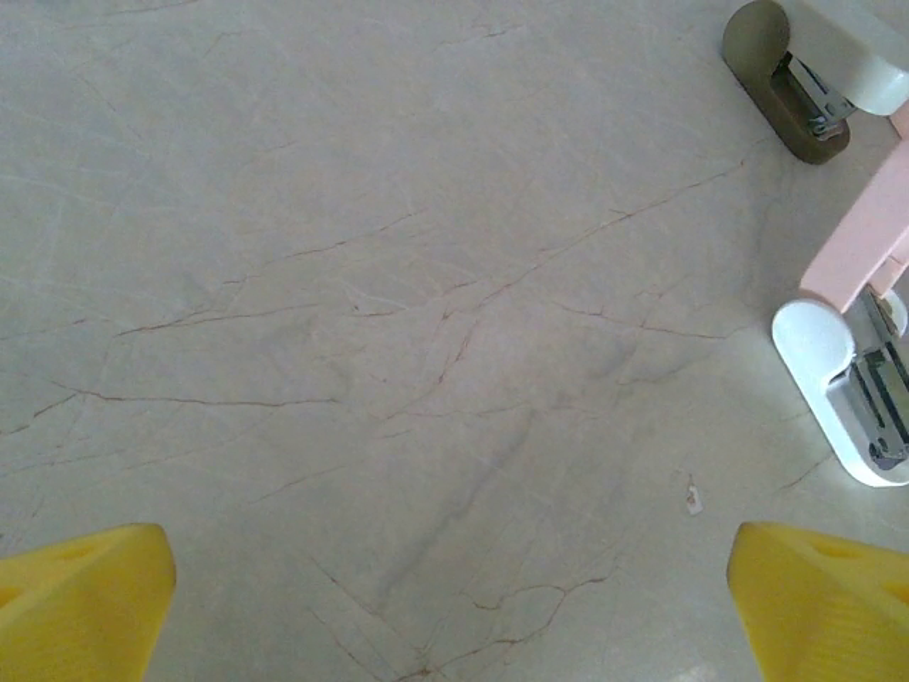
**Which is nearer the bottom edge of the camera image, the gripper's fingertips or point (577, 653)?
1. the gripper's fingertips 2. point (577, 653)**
2

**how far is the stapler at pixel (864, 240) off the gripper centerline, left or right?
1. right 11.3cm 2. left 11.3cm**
1

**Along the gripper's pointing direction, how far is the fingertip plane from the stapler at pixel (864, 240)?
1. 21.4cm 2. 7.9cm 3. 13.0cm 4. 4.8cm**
2

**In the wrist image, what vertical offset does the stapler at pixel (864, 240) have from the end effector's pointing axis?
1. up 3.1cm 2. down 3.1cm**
1

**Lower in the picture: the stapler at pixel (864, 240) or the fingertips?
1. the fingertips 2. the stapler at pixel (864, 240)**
1

